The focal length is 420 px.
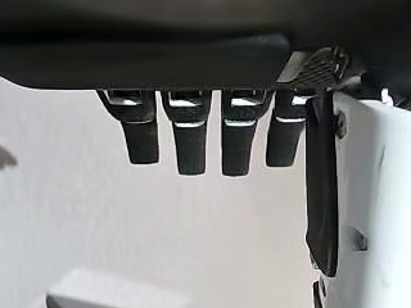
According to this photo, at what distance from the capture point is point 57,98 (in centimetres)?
62.1

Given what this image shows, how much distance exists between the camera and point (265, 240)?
3.014 ft

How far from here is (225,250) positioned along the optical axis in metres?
0.828

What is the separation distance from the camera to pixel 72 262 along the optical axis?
1.957 ft

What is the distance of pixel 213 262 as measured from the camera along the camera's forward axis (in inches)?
31.63

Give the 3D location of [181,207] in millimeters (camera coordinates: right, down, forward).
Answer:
(-43, 101, 765)

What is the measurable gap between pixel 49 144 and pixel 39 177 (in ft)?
0.166

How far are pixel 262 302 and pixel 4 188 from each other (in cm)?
58.9

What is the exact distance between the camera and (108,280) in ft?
2.081

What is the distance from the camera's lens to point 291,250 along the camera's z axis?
0.985 meters

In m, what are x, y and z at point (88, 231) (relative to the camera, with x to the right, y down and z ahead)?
(-0.174, 0.119, 0.624)

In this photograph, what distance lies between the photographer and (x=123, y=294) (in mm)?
650

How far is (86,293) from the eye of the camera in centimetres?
60.6

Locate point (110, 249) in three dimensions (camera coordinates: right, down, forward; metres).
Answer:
(-0.149, 0.151, 0.645)
